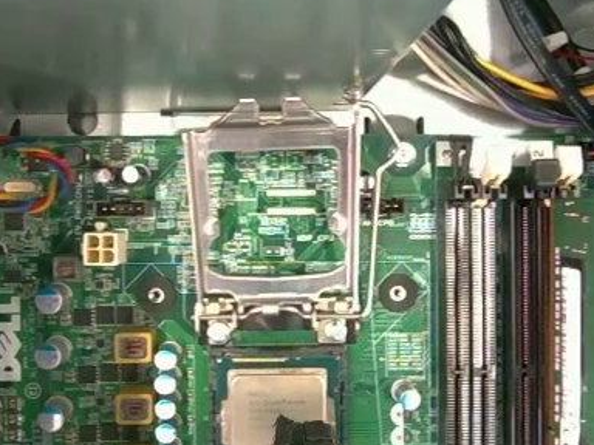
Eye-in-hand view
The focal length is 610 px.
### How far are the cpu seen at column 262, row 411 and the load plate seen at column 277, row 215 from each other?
6.0 cm.

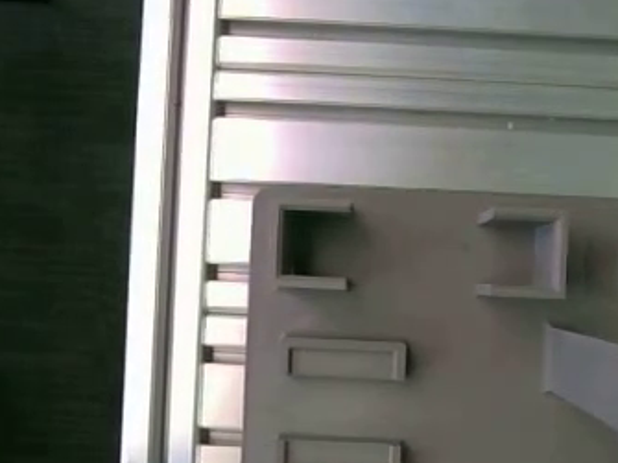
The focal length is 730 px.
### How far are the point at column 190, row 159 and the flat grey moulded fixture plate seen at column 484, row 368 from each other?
17.3 cm.

